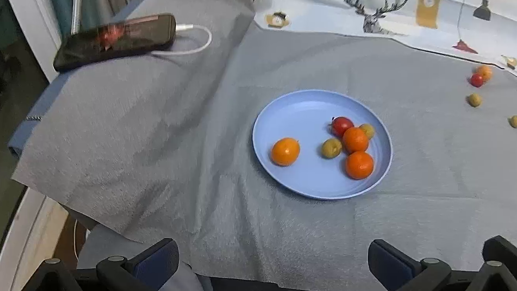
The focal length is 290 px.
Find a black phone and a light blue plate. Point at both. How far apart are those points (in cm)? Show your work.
Black phone: at (117, 40), depth ≈ 28.6 cm
Light blue plate: at (284, 180), depth ≈ 36.8 cm
Offset across the image ≈ 25.9 cm
Depth offset = 36.8 − 28.6 = 8.2 cm
Total distance = √(offset across the image² + depth offset²) = √(25.9² + 8.2²) = 27.2 cm
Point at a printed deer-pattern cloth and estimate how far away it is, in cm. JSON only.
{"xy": [382, 3], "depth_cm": 60.1}
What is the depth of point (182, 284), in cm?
25.5
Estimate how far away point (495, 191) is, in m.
0.36
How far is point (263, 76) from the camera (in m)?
0.49
